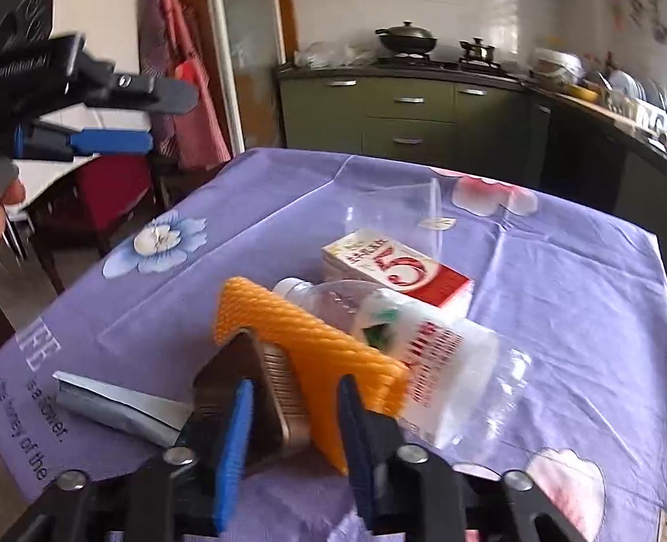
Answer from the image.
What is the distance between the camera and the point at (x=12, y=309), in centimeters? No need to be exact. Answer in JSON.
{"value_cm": 143}

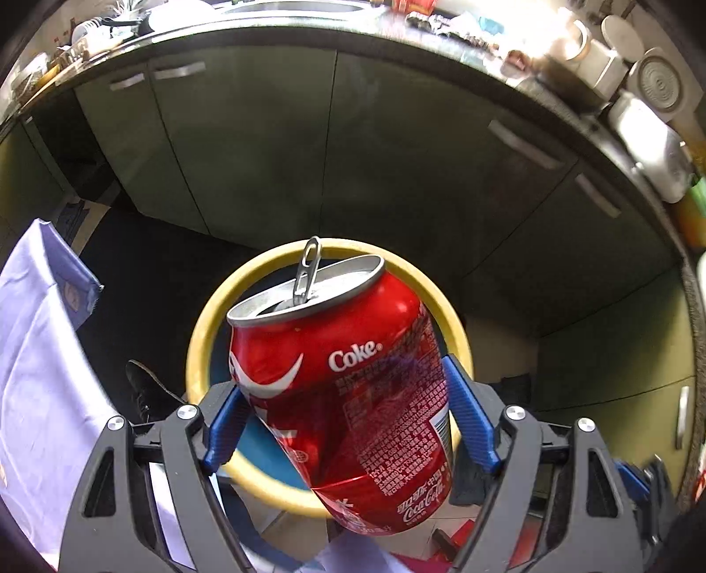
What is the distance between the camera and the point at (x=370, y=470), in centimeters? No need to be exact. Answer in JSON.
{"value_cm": 8}

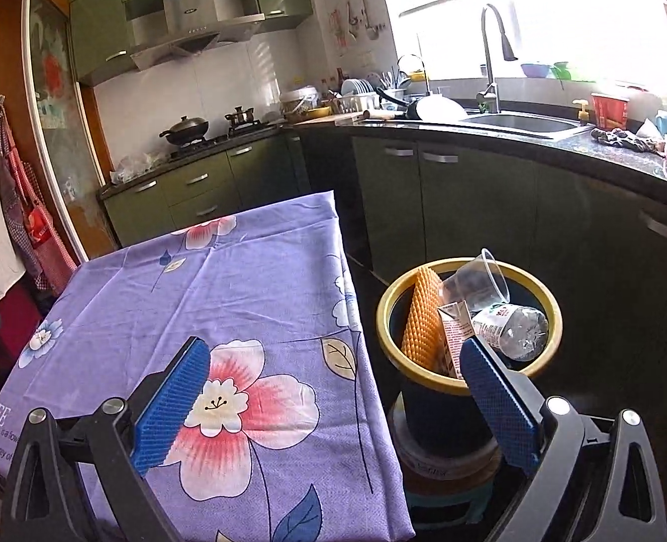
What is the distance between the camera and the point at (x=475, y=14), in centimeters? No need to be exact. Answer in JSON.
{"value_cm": 92}

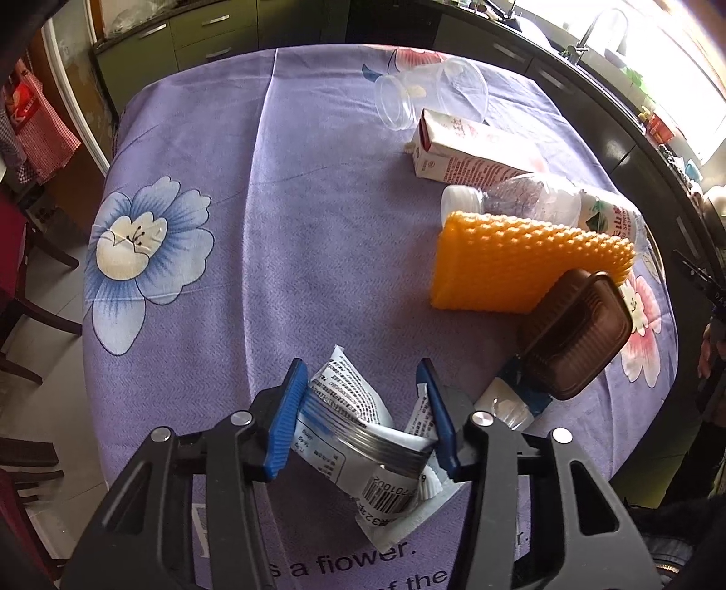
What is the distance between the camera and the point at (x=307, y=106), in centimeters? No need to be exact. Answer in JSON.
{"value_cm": 22}

